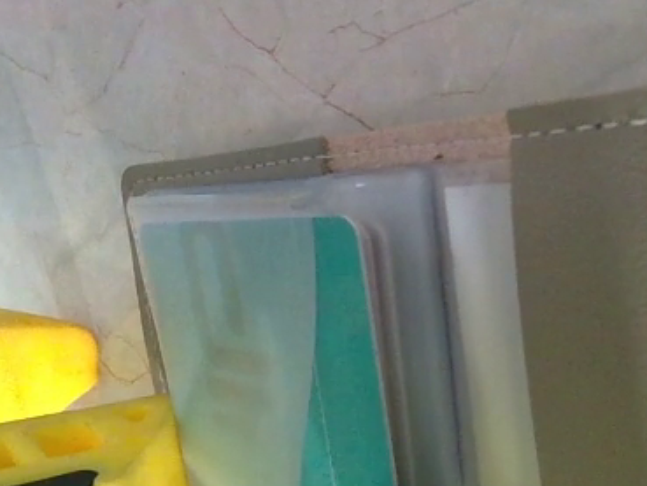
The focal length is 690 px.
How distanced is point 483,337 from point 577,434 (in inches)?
0.65

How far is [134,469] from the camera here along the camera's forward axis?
0.348ft

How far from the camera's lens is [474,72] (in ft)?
0.299

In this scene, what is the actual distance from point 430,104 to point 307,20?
0.028 meters

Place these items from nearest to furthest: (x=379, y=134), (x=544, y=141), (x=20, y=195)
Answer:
(x=544, y=141) < (x=379, y=134) < (x=20, y=195)

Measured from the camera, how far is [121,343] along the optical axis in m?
0.168

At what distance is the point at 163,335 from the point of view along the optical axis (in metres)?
0.125

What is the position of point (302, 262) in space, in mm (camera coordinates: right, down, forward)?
(-3, 3, 93)

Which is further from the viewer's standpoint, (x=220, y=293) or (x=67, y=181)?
(x=67, y=181)

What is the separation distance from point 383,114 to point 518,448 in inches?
2.01

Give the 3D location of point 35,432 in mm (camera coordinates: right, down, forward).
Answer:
(-46, 31, 114)

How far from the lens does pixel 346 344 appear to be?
0.091 metres

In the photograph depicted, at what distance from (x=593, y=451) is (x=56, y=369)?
0.431 ft

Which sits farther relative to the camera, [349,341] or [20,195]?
[20,195]

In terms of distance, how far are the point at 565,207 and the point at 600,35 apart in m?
0.020

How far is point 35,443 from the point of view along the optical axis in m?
0.112

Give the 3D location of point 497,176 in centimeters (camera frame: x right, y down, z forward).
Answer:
(2.2, -0.8, 8.6)

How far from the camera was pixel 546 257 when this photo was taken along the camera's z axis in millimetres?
80

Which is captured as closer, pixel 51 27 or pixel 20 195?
pixel 51 27

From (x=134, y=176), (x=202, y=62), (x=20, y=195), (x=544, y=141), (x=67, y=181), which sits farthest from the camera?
(x=20, y=195)

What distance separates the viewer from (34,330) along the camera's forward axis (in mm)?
165

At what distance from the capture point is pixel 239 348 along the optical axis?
0.352 feet

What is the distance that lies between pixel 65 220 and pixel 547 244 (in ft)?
0.448
